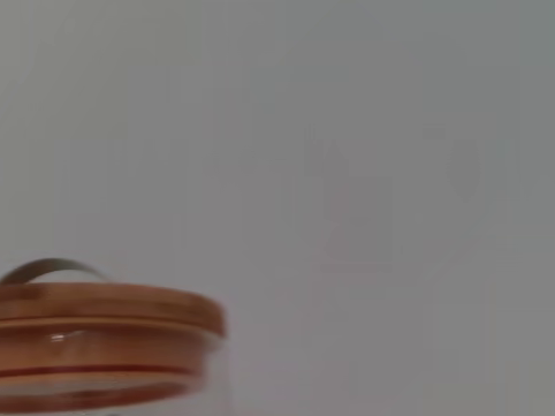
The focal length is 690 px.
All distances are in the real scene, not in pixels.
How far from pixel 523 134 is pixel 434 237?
7.4 centimetres

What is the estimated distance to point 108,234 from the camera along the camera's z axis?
44.3 cm

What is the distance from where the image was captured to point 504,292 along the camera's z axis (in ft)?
1.236

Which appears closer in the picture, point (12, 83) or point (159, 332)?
point (159, 332)

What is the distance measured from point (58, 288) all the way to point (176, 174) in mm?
184

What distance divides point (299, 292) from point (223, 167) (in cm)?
8.9

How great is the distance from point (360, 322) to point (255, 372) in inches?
2.73

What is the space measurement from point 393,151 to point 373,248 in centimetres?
5.7

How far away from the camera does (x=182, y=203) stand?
432mm

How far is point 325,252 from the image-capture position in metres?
0.406

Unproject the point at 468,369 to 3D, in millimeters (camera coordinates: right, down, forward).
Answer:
(103, 87, 379)

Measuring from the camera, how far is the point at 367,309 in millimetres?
396

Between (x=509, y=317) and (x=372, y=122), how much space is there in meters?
0.131

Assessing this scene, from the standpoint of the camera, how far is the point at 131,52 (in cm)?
45.1

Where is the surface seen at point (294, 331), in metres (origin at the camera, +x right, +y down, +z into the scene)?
(0.010, 0.072, 0.406)

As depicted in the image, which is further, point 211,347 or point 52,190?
point 52,190

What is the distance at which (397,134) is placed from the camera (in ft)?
1.310

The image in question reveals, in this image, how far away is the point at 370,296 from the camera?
39.6 cm

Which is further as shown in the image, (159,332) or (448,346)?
(448,346)

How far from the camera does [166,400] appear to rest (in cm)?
36.7

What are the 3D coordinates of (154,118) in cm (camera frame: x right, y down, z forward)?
(-7.8, -5.7, 44.3)
